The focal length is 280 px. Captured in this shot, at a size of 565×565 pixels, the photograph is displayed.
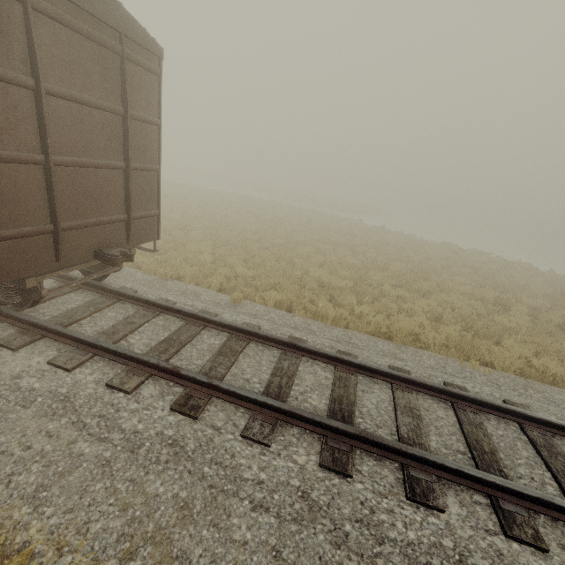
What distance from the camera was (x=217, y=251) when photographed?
38.3 feet

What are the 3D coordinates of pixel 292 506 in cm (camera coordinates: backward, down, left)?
(-295, 233, -11)

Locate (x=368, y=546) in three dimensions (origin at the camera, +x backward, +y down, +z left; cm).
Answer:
(-276, 257, -84)

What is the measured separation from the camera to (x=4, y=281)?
3.72 m

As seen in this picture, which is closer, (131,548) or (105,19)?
(131,548)

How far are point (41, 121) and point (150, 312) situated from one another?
3.36 m

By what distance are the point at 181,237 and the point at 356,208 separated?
34.3m

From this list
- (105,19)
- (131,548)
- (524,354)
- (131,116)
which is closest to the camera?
(131,548)

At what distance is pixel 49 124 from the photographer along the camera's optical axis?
3.77 metres

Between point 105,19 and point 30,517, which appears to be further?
point 105,19

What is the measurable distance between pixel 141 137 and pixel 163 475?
5531 millimetres

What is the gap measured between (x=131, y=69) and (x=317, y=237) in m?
13.0

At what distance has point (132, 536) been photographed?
101 inches

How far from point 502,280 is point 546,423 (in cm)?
1297

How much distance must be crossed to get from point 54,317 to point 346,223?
899 inches

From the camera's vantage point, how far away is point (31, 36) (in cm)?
329

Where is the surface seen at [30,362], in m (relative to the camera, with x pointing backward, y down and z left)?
(-4.01, 1.13, 3.58)

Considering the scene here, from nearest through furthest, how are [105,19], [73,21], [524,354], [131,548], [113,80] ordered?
[131,548], [73,21], [105,19], [113,80], [524,354]

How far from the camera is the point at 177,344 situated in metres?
4.84

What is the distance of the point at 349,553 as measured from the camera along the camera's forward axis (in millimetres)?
2701

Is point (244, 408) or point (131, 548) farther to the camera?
point (244, 408)

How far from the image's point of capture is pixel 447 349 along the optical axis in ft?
23.9

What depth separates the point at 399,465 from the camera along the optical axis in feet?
11.4
